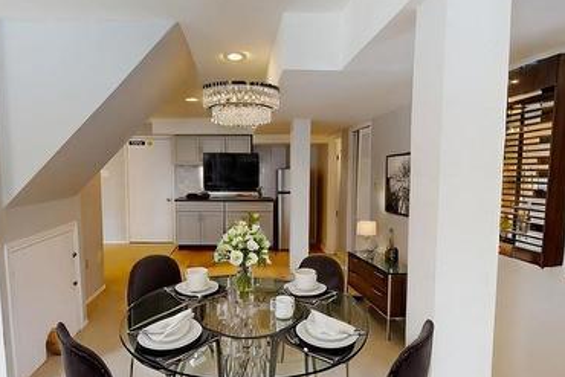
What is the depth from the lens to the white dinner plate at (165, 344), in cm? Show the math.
Opposite edges: (138, 344), (202, 329)
Physical size parallel to the image plane ~ 28.7 cm
Size in the image = sqrt((202 - 138)**2 + (344 - 329)**2) = 66 px
Focal length ~ 320 px
Depth = focal length * physical size / size in the image = 320 * 28.7 / 66 = 139.2 cm
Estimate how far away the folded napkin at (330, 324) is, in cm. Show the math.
Opposite edges: (308, 315), (356, 335)
Physical size parallel to the image plane ~ 24.0 cm
Size in the image = sqrt((356 - 308)**2 + (335 - 315)**2) = 52 px
Depth = focal length * physical size / size in the image = 320 * 24.0 / 52 = 147.7 cm
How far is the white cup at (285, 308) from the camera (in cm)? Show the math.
Opposite edges: (284, 294), (284, 320)
Physical size parallel to the image plane ~ 13.4 cm
Size in the image = 320 - 294 = 26 px
Depth = focal length * physical size / size in the image = 320 * 13.4 / 26 = 164.9 cm
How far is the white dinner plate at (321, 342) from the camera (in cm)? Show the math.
Opposite edges: (294, 330), (355, 342)
Physical size parallel to the image plane ~ 27.0 cm
Size in the image = sqrt((355 - 294)**2 + (342 - 330)**2) = 62 px
Depth = focal length * physical size / size in the image = 320 * 27.0 / 62 = 139.4 cm
